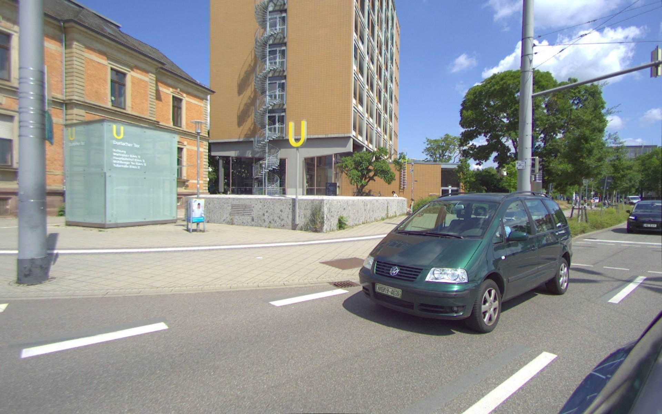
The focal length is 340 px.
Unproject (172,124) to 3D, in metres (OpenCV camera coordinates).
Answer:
(-12.94, -6.39, 28.78)

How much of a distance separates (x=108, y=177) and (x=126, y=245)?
208 inches

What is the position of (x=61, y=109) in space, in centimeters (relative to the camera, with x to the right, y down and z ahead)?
(-1560, -526, 2013)

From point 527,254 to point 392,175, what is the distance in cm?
3004

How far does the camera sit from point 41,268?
20.5ft

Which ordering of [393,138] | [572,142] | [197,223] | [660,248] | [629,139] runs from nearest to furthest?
[660,248] → [197,223] → [572,142] → [629,139] → [393,138]

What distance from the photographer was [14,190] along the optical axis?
1788 centimetres

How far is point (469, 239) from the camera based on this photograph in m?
4.33

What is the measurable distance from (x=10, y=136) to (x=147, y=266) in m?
17.2

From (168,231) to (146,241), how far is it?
8.43ft

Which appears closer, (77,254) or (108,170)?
(77,254)

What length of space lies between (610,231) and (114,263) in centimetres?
2177

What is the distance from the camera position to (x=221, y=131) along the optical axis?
135ft

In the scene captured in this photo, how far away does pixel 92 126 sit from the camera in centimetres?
1374

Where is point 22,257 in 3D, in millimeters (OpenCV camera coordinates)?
(-5452, 935, 6131)

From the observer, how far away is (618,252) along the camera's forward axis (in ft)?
35.1

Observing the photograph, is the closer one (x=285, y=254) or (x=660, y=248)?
(x=285, y=254)

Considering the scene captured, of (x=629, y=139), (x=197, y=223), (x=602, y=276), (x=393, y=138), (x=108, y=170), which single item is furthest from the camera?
(x=393, y=138)

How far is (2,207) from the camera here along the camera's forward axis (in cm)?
1761

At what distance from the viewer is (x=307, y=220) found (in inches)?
559

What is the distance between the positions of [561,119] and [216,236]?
1810 inches

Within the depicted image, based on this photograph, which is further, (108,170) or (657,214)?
(657,214)

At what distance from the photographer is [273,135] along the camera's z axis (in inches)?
1443
